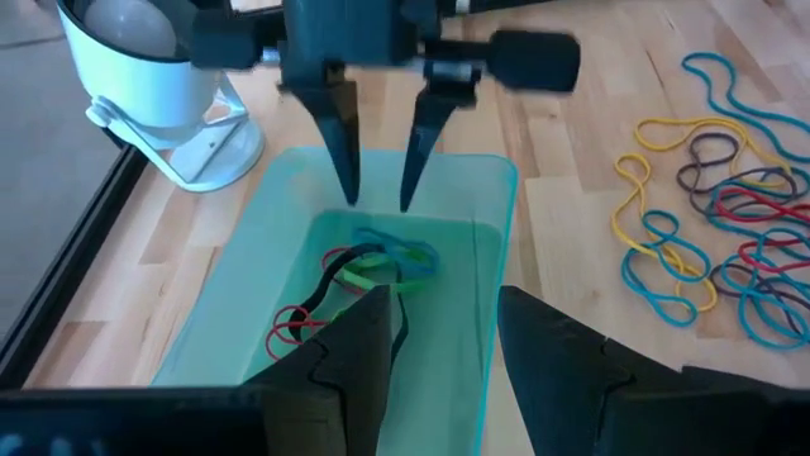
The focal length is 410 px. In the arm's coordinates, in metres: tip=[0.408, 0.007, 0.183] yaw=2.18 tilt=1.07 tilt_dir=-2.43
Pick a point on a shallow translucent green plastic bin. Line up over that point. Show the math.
Shallow translucent green plastic bin: at (299, 221)
Spot straight below the gripper: (477, 453)
Error right in the image ≈ -0.132 m
Error up in the image ≈ 0.180 m
Image right, in the arm's axes = (cos(yaw), sin(yaw)) = (cos(2.18), sin(2.18)) = (-0.572, 0.820)
Image up, in the arm's axes = (-sin(yaw), cos(yaw)) = (-0.820, -0.572)
Move = error right × image right + error up × image up = -0.132 × (-0.572, 0.820) + 0.180 × (-0.820, -0.572) = (-0.072, -0.211) m
Target = tip + move = (0.408, 0.007) + (-0.072, -0.211) = (0.336, -0.204) m
Distance to move = √((-0.072)² + (-0.211)²) = 0.223 m
Lined up before moving (within 0.02 m)? 0.223 ≥ 0.02, so no
